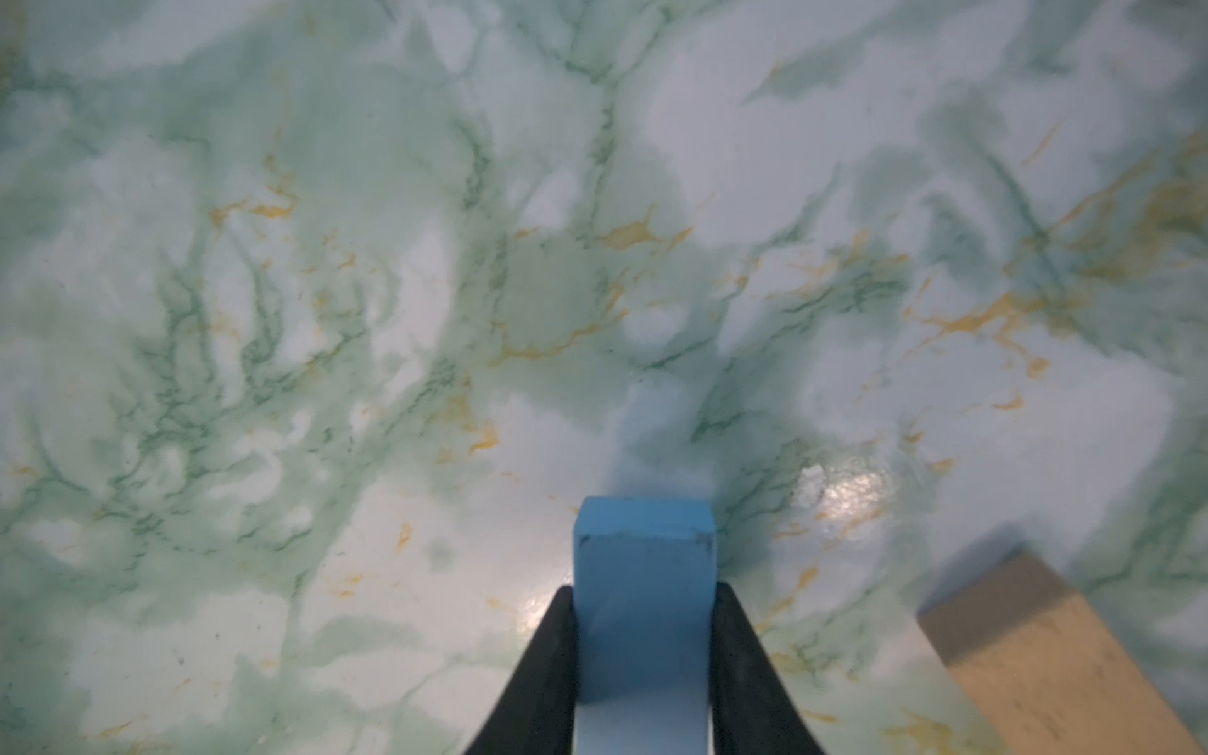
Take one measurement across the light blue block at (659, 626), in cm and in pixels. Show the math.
Real size ~ 2.4 cm
Edges: (578, 626), (710, 627)
Apparent size = sqrt((710 - 578)**2 + (627 - 626)**2) = 132 px
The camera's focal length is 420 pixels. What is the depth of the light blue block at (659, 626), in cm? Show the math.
Distance = focal length * real size / apparent size = 420 * 2.4 / 132 = 7.6 cm
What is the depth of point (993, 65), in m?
0.083
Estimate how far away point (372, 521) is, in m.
0.118
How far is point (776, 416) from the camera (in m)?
0.098
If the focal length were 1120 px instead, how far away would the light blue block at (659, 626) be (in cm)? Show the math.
Distance = focal length * real size / apparent size = 1120 * 2.4 / 132 = 20.4 cm
